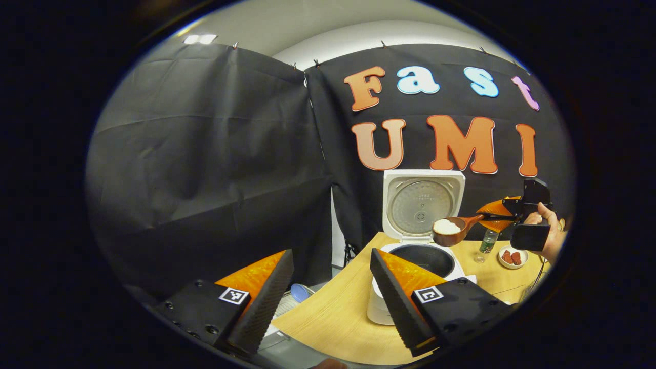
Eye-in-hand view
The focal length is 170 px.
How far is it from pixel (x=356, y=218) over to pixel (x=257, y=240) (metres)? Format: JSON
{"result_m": 0.749}
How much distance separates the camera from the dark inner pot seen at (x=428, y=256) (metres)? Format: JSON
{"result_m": 0.408}
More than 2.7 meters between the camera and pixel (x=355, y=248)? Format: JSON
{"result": false}
